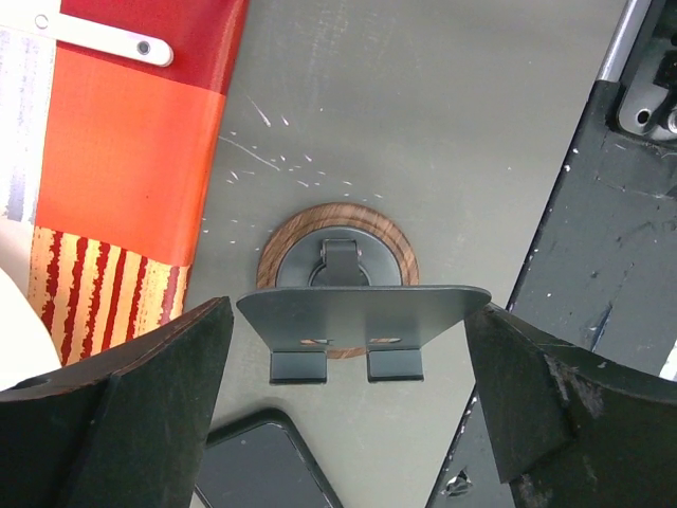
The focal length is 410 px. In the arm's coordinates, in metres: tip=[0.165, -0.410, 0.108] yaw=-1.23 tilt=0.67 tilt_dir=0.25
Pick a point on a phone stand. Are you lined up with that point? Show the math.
Phone stand: pixel (360, 318)
Where the gripper would land if lowered straight down: (346, 307)
Offset right in the image ≈ 0.003 m
Offset up in the image ≈ 0.005 m (as if seen from straight overhead; perspective puts the point's pixel below the landing spot)
Image right, in the arm's axes = (cos(yaw), sin(yaw)) = (cos(-1.23), sin(-1.23)) = (0.334, -0.942)
Image up, in the arm's axes = (-sin(yaw), cos(yaw)) = (0.942, 0.334)
Move = offset right × image right + offset up × image up = 0.003 × (0.334, -0.942) + 0.005 × (0.942, 0.334) = (0.006, -0.001) m
New position = tip + move = (0.165, -0.410) + (0.006, -0.001) = (0.171, -0.411) m
Distance to move = √(0.006² + (-0.001)²) = 0.006 m
Lined up (within 0.02 m)? 0.006 < 0.02, so yes
